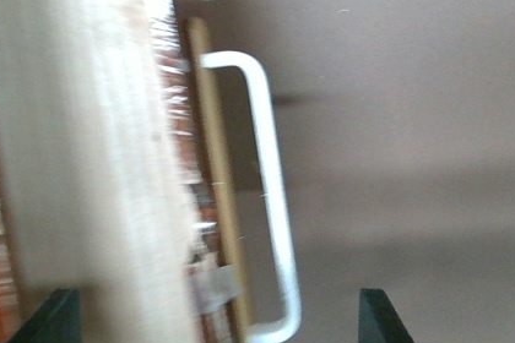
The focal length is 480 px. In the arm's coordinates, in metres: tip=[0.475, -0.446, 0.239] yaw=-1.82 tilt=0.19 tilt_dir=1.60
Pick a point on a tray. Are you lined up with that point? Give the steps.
Tray: pixel (74, 163)
Going straight down, the gripper lands at: (290, 153)
Gap right in the picture ≈ -0.108 m
Gap up in the picture ≈ 0.025 m, after correcting for the viewing angle (in raw pixels, the point is below the landing spot)
Picture right, in the arm's axes = (cos(yaw), sin(yaw)) = (cos(-1.82), sin(-1.82)) = (-0.247, -0.969)
Picture up, in the arm's axes = (-sin(yaw), cos(yaw)) = (0.969, -0.247)
Move = gap right × picture right + gap up × picture up = -0.108 × (-0.247, -0.969) + 0.025 × (0.969, -0.247) = (0.051, 0.098) m
New position = tip + move = (0.475, -0.446) + (0.051, 0.098) = (0.526, -0.348) m
Distance to move = √(0.051² + 0.098²) = 0.110 m
Lined up (within 0.02 m)? 0.110 ≥ 0.02, so no
